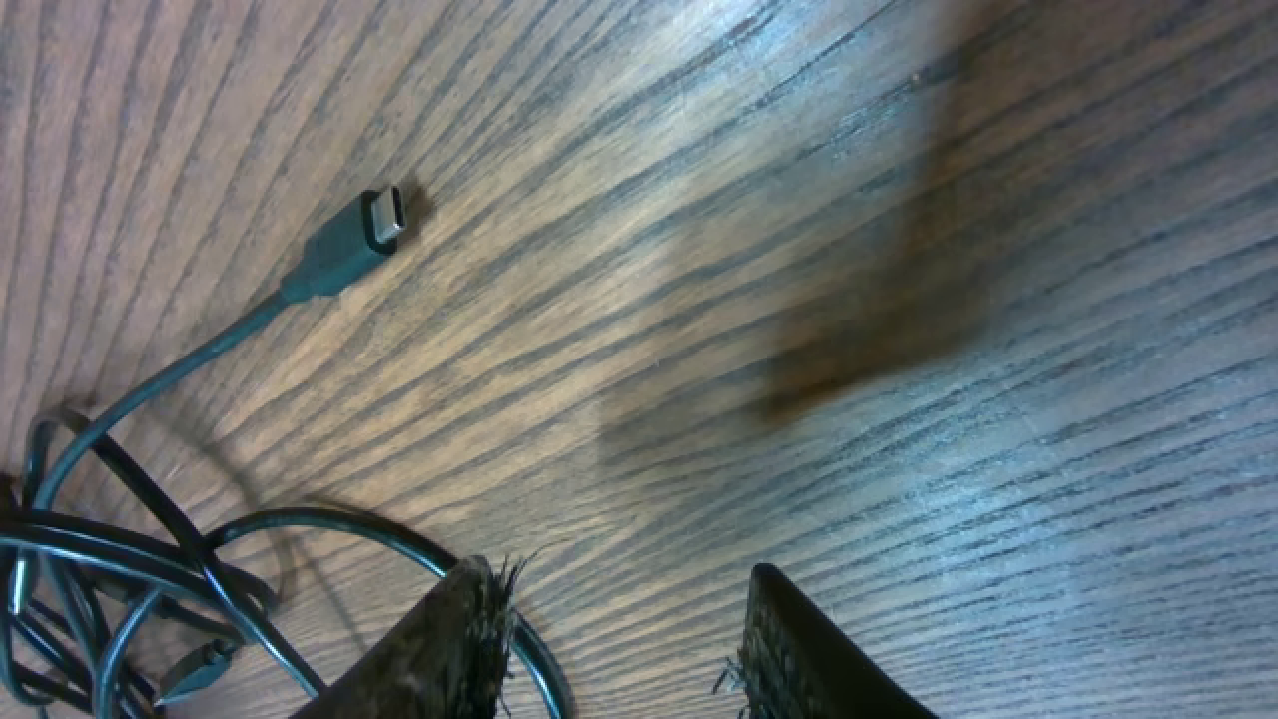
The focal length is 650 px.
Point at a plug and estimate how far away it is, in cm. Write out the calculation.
Location: (352, 242)
Edge pixels: (326, 224), (365, 272)
Apparent size = √((365 - 326)² + (272 - 224)²) = 62 px
Real size ≈ 1.1 cm
Distance from the camera = focal length · real size / apparent size = 650 · 1.1 / 62 = 11.5 cm
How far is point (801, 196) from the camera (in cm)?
9.2
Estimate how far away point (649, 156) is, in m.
0.097
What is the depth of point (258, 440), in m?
0.171
